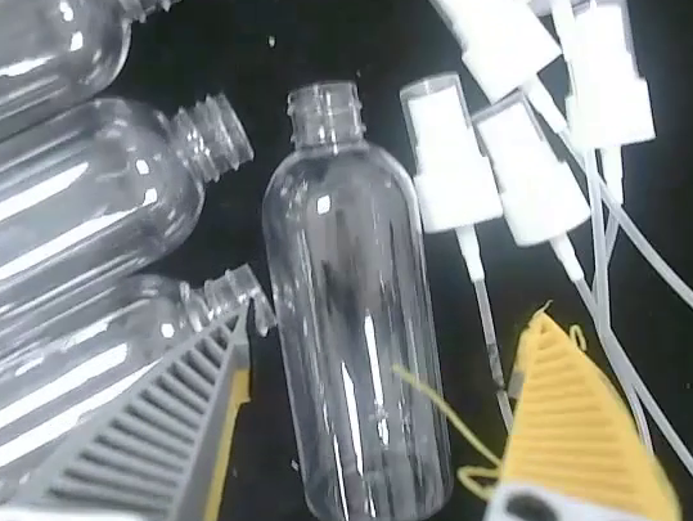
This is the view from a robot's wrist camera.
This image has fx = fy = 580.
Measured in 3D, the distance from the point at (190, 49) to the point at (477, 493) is 6.5 in.
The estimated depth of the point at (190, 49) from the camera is 6.7 in.
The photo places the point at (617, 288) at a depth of 7.7 in.
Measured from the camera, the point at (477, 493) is 7.7 in away.
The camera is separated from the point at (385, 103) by 7.0 in.
